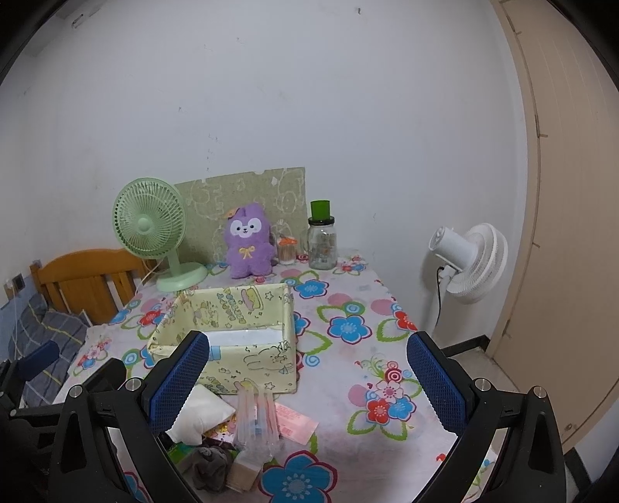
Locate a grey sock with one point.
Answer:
[209, 464]

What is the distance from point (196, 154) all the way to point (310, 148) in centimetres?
35.7

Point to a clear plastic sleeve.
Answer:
(255, 422)

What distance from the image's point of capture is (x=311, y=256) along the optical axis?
0.669 metres

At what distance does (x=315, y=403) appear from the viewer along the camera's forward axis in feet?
0.919

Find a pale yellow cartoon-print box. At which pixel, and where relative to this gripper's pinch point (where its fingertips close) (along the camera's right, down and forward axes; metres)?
[228, 356], offset (-0.094, 0.071, 0.126)

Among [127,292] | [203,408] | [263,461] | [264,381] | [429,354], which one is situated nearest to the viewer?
[429,354]

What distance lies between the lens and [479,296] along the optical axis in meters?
0.603

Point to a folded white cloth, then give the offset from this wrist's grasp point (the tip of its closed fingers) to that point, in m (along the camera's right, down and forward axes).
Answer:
(199,416), offset (-0.119, 0.129, 0.074)

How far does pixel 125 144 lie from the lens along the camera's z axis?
0.564 m

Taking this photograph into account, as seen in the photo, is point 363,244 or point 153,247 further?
point 363,244

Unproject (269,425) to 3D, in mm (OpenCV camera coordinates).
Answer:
(-43, 178, 220)

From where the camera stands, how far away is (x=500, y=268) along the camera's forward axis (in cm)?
54.0

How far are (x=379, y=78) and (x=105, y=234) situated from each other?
1.133m

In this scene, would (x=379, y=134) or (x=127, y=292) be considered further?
(x=127, y=292)

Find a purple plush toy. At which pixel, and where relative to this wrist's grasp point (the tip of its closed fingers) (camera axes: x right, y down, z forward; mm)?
(248, 242), offset (-164, -99, 509)

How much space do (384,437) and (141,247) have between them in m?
0.637

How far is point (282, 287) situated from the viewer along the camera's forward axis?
0.393m

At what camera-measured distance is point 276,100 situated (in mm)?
593

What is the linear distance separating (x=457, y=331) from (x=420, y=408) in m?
1.038

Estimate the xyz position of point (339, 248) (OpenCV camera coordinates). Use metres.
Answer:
(0.108, -0.055, 0.798)

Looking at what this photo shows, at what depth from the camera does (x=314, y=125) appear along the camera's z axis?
2.091 ft
